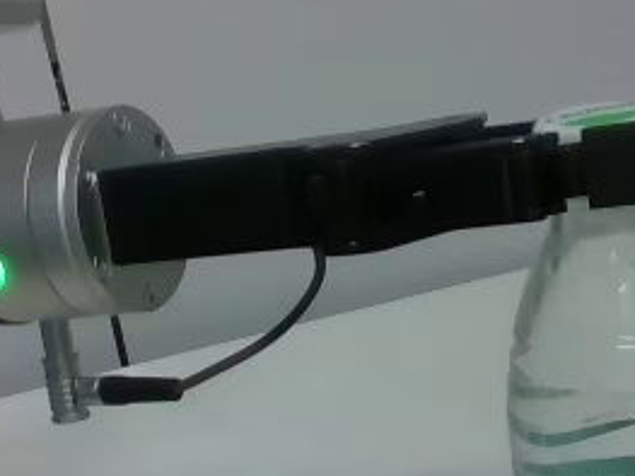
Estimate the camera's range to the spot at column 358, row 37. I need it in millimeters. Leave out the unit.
789
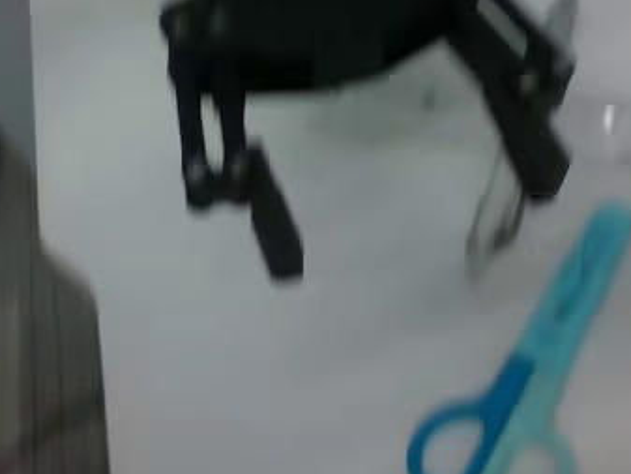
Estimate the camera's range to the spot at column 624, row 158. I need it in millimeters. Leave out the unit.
410
